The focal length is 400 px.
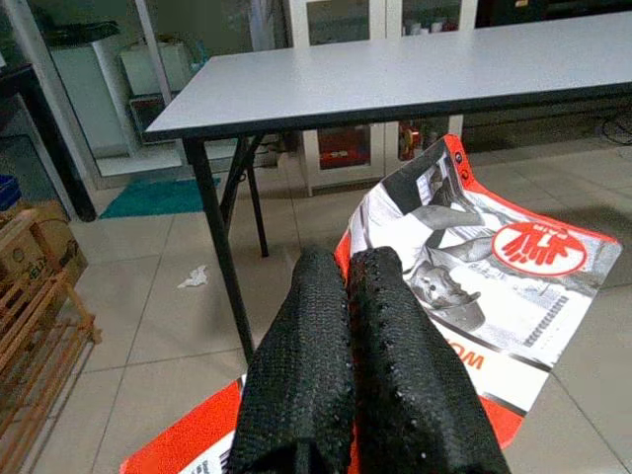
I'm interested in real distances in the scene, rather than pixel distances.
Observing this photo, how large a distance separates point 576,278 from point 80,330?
50.94 inches

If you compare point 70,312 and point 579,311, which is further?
point 70,312

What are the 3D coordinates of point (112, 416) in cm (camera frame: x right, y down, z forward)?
(-48.8, 44.0, 95.3)

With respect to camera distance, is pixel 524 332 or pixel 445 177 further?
pixel 445 177

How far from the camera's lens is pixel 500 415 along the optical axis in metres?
0.094

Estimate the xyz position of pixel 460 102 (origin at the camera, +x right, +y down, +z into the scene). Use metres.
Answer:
(0.228, -0.205, 0.629)

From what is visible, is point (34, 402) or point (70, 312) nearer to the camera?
point (34, 402)

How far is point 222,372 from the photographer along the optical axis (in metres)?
1.042

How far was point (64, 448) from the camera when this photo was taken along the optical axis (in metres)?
0.898

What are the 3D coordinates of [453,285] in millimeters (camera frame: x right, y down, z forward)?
(42, 16, 122)

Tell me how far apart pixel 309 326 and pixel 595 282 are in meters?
0.104

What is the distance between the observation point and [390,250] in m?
0.092

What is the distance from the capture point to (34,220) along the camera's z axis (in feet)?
3.134

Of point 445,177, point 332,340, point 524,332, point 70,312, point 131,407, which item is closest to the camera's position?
point 332,340

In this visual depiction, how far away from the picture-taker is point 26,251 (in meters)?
1.158

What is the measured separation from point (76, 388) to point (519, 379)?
47.44 inches

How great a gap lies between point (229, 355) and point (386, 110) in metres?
0.779

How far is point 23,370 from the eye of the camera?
107.3 cm

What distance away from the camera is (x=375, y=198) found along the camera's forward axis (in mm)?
132

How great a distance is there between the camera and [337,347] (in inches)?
2.42

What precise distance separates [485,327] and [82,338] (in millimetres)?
1273

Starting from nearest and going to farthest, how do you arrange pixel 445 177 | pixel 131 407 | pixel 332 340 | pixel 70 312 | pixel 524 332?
pixel 332 340
pixel 524 332
pixel 445 177
pixel 131 407
pixel 70 312
